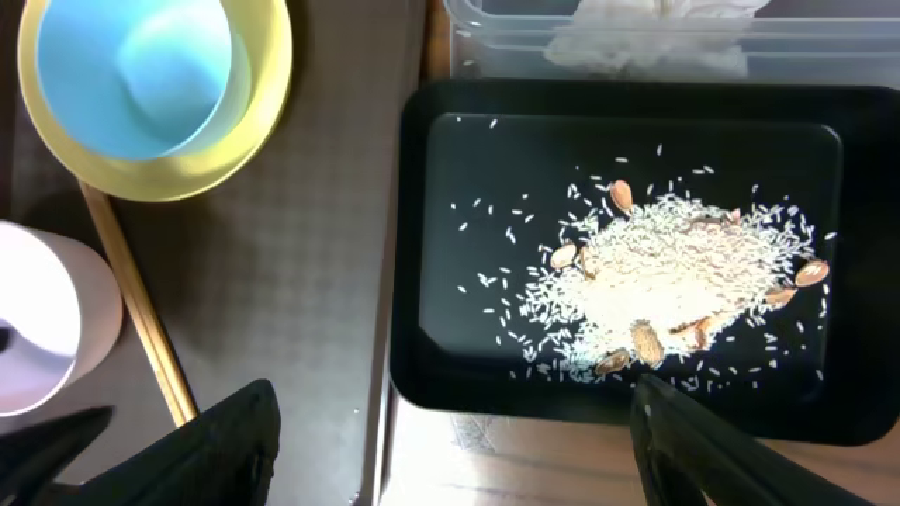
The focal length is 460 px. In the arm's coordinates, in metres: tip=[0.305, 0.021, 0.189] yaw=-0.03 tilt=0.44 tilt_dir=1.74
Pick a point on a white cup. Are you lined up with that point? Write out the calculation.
White cup: pixel (51, 293)
Where the gripper would land: (474, 306)
Offset right in the image ≈ -0.294 m
Offset up in the image ≈ 0.003 m
Image right, in the arm's axes = (cos(yaw), sin(yaw)) = (cos(-0.03), sin(-0.03)) = (1.000, -0.030)
Image up, in the arm's axes = (-sin(yaw), cos(yaw)) = (0.030, 1.000)
Move = offset right · image right + offset up · image up = -0.294 · (1.000, -0.030) + 0.003 · (0.030, 1.000) = (-0.294, 0.012) m
Target = tip + move = (0.305, 0.021) + (-0.294, 0.012) = (0.011, 0.033) m
Length of the move = √((-0.294)² + 0.012²) = 0.294 m
Lined up (within 0.02 m)? 0.294 ≥ 0.02, so no
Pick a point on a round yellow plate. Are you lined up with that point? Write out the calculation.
Round yellow plate: pixel (173, 177)
Where the gripper would land: (474, 306)
Offset right in the image ≈ -0.200 m
Offset up in the image ≈ 0.081 m
Image right, in the arm's axes = (cos(yaw), sin(yaw)) = (cos(-0.03), sin(-0.03)) = (1.000, -0.030)
Image up, in the arm's axes = (-sin(yaw), cos(yaw)) = (0.030, 1.000)
Move = offset right · image right + offset up · image up = -0.200 · (1.000, -0.030) + 0.081 · (0.030, 1.000) = (-0.198, 0.087) m
Target = tip + move = (0.305, 0.021) + (-0.198, 0.087) = (0.107, 0.108) m
Length of the move = √((-0.198)² + 0.087²) = 0.216 m
Lined up (within 0.02 m)? 0.216 ≥ 0.02, so no
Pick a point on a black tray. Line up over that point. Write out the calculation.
Black tray: pixel (798, 139)
Where the gripper would land: (474, 306)
Offset right in the image ≈ 0.192 m
Offset up in the image ≈ 0.103 m
Image right, in the arm's axes = (cos(yaw), sin(yaw)) = (cos(-0.03), sin(-0.03)) = (1.000, -0.030)
Image up, in the arm's axes = (-sin(yaw), cos(yaw)) = (0.030, 1.000)
Move = offset right · image right + offset up · image up = 0.192 · (1.000, -0.030) + 0.103 · (0.030, 1.000) = (0.195, 0.097) m
Target = tip + move = (0.305, 0.021) + (0.195, 0.097) = (0.500, 0.118) m
Length of the move = √(0.195² + 0.097²) = 0.218 m
Lined up before the move (within 0.02 m)? 0.218 ≥ 0.02, so no
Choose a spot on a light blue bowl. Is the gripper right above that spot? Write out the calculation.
Light blue bowl: pixel (132, 54)
Where the gripper would land: (474, 306)
Offset right in the image ≈ -0.228 m
Offset up in the image ≈ 0.163 m
Image right, in the arm's axes = (cos(yaw), sin(yaw)) = (cos(-0.03), sin(-0.03)) = (1.000, -0.030)
Image up, in the arm's axes = (-sin(yaw), cos(yaw)) = (0.030, 1.000)
Move = offset right · image right + offset up · image up = -0.228 · (1.000, -0.030) + 0.163 · (0.030, 1.000) = (-0.223, 0.170) m
Target = tip + move = (0.305, 0.021) + (-0.223, 0.170) = (0.082, 0.191) m
Length of the move = √((-0.223)² + 0.170²) = 0.280 m
Lined up (within 0.02 m)? 0.280 ≥ 0.02, so no
